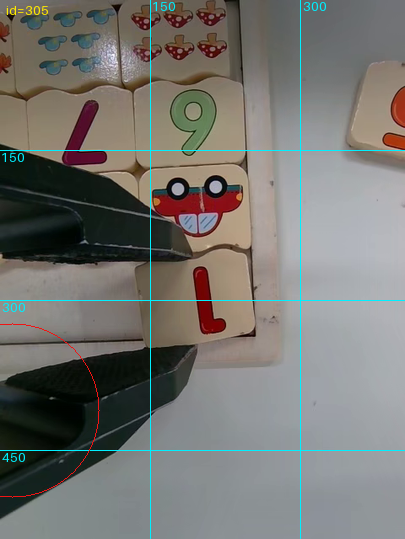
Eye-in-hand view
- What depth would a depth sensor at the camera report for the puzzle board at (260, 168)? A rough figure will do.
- around 110 millimeters
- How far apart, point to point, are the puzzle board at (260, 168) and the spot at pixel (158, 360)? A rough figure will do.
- around 69 millimeters
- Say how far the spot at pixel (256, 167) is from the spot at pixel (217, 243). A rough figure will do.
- around 28 millimeters
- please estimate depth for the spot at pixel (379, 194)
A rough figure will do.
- around 111 millimeters
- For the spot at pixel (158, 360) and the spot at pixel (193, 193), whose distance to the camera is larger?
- the spot at pixel (193, 193)
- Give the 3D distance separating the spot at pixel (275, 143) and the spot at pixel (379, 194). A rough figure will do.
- around 39 millimeters
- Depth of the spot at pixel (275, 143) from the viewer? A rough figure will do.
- around 112 millimeters
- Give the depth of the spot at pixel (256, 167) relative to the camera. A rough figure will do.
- around 110 millimeters
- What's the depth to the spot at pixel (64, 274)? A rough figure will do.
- around 114 millimeters
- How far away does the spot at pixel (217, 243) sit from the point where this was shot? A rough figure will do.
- around 109 millimeters
